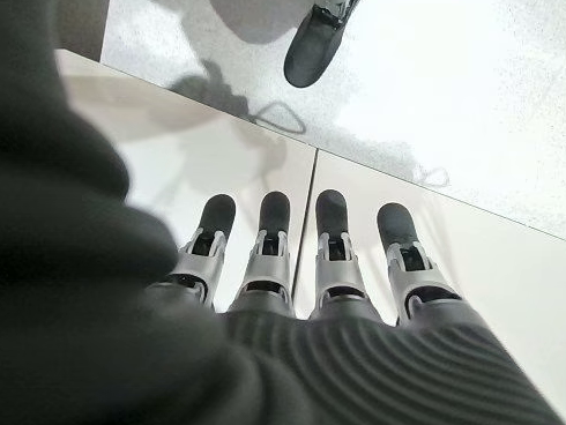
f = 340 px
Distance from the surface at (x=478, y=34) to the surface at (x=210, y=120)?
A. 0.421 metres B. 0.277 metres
A. 0.421 metres

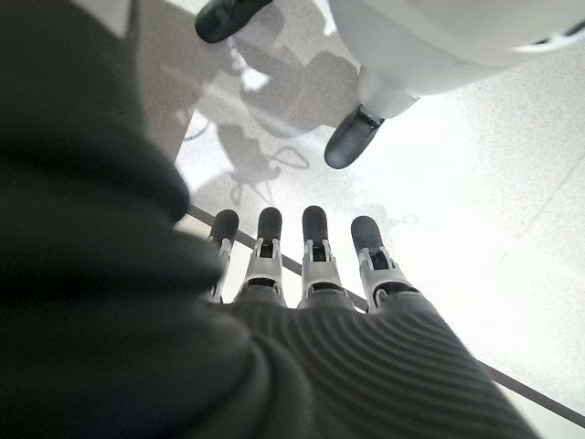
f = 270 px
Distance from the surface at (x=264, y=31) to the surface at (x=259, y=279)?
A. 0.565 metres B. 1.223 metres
A. 0.565 metres

